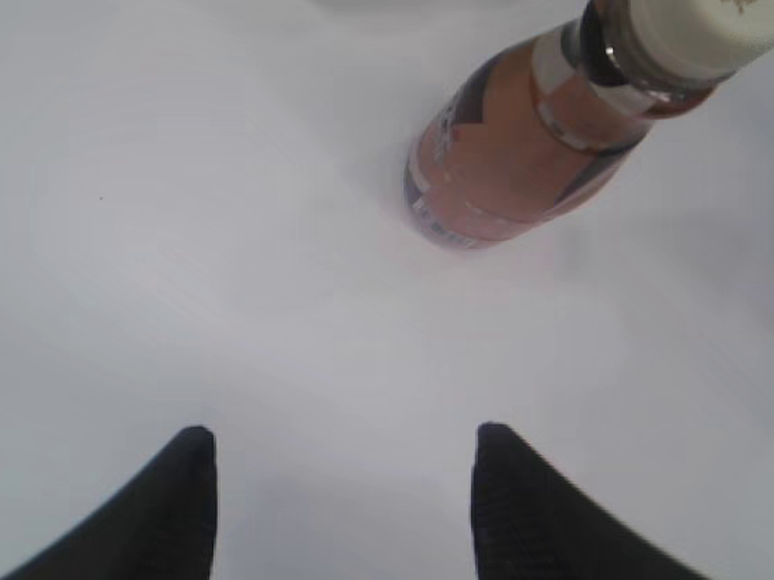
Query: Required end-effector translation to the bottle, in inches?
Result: Roughly 2.1 inches to the right, 2.0 inches up and 3.4 inches forward.
